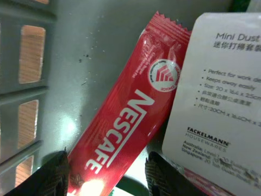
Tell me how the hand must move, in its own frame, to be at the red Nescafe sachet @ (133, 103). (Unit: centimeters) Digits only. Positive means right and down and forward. [1.3, -3.4, 0.0]
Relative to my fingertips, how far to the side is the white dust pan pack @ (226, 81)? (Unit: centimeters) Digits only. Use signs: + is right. 4.3
